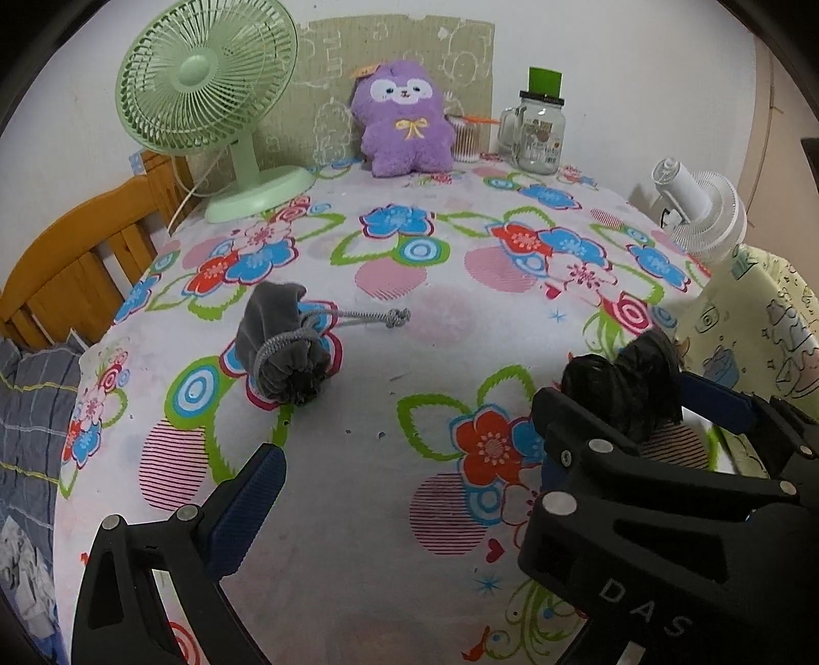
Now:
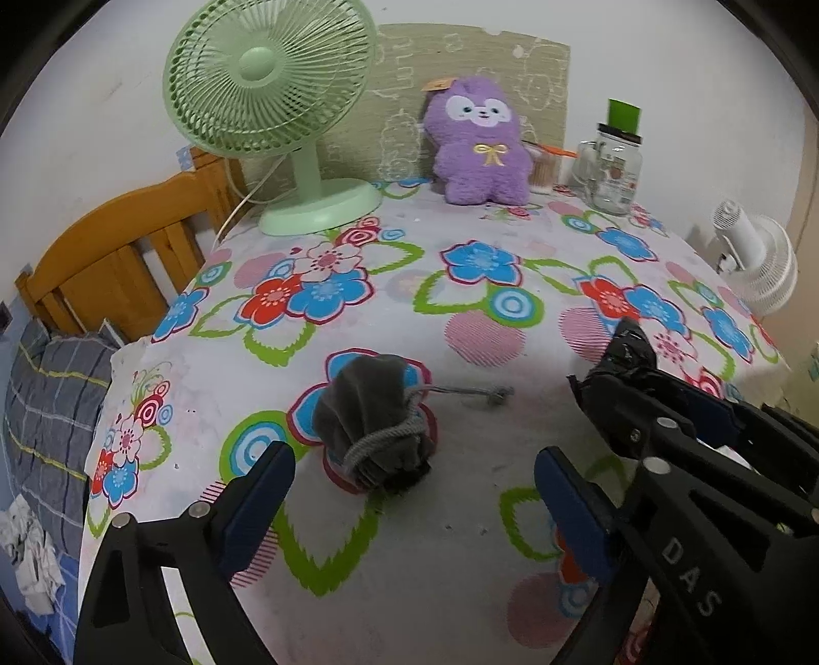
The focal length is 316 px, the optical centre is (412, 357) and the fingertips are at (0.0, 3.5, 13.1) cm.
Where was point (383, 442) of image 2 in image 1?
[277, 344]
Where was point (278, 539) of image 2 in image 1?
[208, 459]
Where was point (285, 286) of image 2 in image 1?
[224, 261]
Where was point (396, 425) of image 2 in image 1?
[289, 331]
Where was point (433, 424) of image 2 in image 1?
[339, 349]
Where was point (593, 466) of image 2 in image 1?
[496, 374]
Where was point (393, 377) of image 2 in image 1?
[289, 295]
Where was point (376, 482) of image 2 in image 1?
[277, 385]
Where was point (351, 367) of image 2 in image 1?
[256, 293]
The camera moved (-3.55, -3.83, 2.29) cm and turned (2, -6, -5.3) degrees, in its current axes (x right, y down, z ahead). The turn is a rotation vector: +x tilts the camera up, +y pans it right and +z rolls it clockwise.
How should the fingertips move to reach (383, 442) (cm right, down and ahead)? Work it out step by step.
In image 1: (277, 344)
Lens distortion: small
Without the rotation = (277, 344) rotated by (-2, 6, 5.3) degrees = (316, 345)
Parallax in y = 345 - 442 = -97 px
Pixels from centre = 345 - 357 = -12 px
Depth = (focal length × move down - pixels from centre × move ahead) / parallax = (316 × (-3.83) - (-12) × 2.29) / (-97) = (-1210.28 - (-27.48)) / (-97) = -1182.8 / (-97) = 12.2 cm
Right of the camera = (x - centre x) × depth / focal length = (383 - 412) × 12.2 / 316 = -1.1 cm
Down from the camera = (y - centre y) × depth / focal length = (442 - 357) × 12.2 / 316 = 3.3 cm
From the fingertips = (right, down, depth) - fingertips = (-1.1, 3.3, 12.2) - (0.0, 3.5, 13.1) = (-1.1, -0.2, -0.9) cm
Between the fingers? yes
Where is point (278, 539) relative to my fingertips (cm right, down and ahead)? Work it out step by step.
In image 1: (208, 459)
Lens distortion: too large to triangulate
Depth by eye ≈ 12.5 cm
Right of the camera ≈ -6.6 cm
Down from the camera ≈ 8.9 cm
From the fingertips = (right, down, depth) - fingertips = (-6.6, 8.9, 12.5) - (0.0, 3.5, 13.1) = (-6.6, 5.4, -0.6) cm
Between the fingers? no
